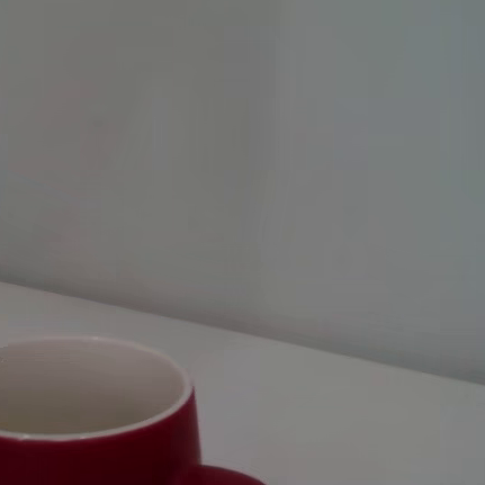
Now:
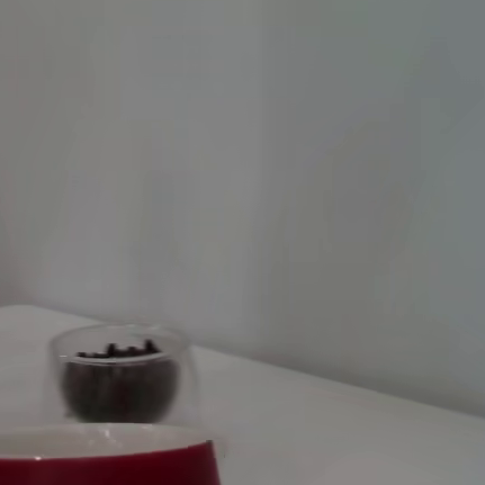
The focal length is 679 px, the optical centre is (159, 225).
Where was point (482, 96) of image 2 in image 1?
[166, 36]
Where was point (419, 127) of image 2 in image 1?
[116, 60]
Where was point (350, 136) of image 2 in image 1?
[60, 64]
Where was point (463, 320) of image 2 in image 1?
[146, 234]
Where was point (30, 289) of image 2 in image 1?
out of view
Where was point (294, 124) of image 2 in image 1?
[10, 47]
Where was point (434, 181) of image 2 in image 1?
[128, 111]
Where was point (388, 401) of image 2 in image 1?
[82, 306]
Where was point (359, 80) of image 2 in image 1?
[68, 10]
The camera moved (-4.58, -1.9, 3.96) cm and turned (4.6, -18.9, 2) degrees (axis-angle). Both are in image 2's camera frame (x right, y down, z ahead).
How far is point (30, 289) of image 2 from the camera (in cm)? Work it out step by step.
Match in image 1: out of view, so can't triangulate
Depth by eye: about 88.4 cm
